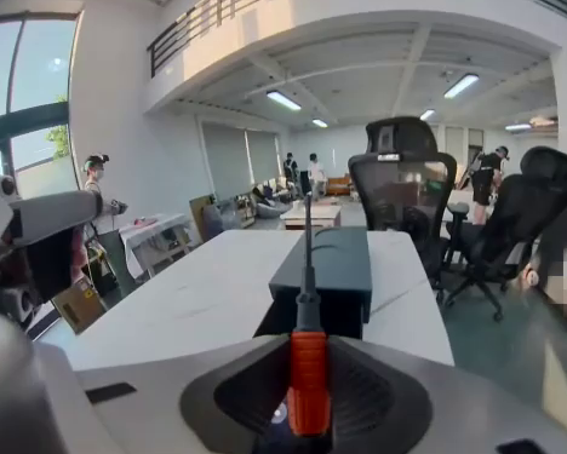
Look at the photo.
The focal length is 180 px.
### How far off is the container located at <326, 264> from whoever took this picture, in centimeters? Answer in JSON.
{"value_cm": 29.3}

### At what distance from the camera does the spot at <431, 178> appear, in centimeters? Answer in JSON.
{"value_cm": 59.2}

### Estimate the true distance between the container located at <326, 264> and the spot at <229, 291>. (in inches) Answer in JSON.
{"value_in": 9.1}

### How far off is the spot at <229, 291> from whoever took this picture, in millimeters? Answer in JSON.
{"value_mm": 393}

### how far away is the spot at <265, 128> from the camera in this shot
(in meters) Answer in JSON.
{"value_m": 5.320}

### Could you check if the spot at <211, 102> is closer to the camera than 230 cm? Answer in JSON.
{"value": false}

